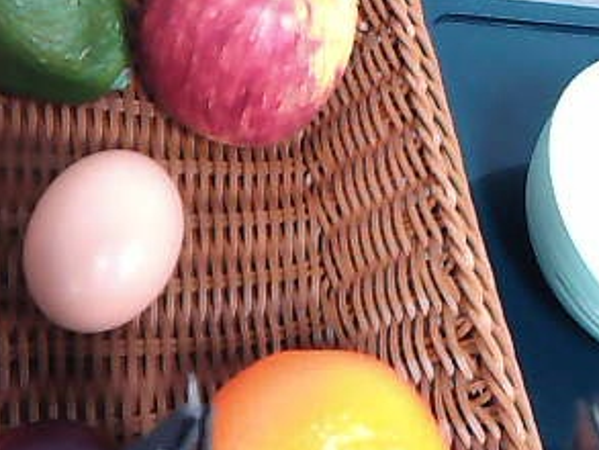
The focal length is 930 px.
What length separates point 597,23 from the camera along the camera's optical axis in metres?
0.457

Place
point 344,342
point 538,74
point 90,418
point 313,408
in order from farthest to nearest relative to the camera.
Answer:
point 538,74 > point 344,342 > point 90,418 > point 313,408

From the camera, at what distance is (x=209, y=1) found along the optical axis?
0.290 m

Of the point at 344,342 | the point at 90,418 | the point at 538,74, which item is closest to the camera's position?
the point at 90,418

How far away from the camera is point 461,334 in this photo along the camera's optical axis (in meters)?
0.294

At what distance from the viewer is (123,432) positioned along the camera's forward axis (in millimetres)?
295

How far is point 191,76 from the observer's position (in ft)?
0.998

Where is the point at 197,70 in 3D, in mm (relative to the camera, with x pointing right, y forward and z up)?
(-32, 301, 49)

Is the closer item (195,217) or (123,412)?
(123,412)

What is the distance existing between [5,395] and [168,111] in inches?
4.18

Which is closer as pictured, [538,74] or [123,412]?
[123,412]

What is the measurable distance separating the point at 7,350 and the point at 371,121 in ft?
0.470

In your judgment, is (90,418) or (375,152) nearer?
(90,418)

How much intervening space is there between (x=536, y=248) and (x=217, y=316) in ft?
0.421

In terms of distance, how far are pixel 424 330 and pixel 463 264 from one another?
26mm

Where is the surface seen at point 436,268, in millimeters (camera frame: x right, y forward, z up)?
(45, 305, -15)

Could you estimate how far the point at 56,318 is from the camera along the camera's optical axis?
0.907ft

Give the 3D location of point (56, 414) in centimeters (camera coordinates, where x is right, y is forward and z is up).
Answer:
(-7.2, 29.0, -5.7)

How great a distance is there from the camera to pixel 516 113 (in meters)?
0.420

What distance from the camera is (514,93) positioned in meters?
0.425

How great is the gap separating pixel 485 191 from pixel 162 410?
17.1 centimetres

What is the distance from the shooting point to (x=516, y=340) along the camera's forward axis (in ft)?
1.202

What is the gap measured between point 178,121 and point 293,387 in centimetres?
11.4
